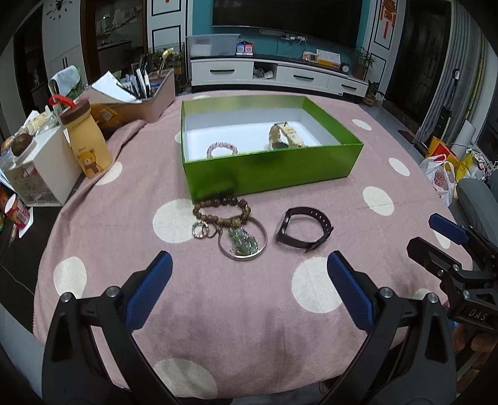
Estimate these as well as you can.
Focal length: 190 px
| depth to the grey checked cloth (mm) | not in view |
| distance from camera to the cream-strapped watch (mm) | 287 |
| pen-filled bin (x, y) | column 147, row 102 |
